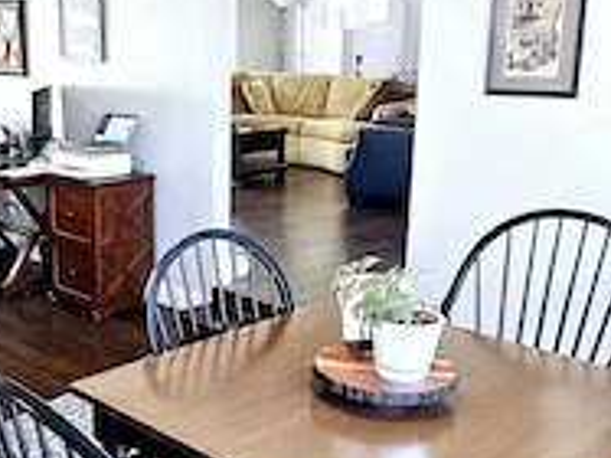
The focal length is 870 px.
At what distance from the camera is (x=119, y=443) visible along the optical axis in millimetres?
1890

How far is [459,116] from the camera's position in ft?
11.3

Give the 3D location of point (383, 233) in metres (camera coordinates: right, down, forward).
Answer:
(0.51, 0.04, 6.45)

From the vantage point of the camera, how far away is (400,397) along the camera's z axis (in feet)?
6.10

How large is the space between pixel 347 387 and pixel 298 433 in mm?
182

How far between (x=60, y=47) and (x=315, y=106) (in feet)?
15.6

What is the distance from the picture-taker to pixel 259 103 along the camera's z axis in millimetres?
9953

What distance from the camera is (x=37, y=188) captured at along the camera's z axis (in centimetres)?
514

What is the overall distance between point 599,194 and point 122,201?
7.90 ft

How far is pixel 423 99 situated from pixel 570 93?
22.5 inches

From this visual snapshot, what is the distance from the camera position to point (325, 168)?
9.02m

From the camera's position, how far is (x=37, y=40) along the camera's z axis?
17.4 feet

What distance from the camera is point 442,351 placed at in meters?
2.26

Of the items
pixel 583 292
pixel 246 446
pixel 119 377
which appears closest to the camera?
pixel 246 446

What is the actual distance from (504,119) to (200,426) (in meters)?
2.01

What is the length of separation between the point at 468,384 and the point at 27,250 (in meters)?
3.55

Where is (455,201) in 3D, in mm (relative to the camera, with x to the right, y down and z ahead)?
(544, -102, 3513)

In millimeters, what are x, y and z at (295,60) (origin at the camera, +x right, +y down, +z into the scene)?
(-215, -2207, 11742)

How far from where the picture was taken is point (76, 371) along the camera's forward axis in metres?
3.84

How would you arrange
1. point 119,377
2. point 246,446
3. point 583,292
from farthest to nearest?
point 583,292 > point 119,377 > point 246,446

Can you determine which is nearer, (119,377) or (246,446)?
(246,446)
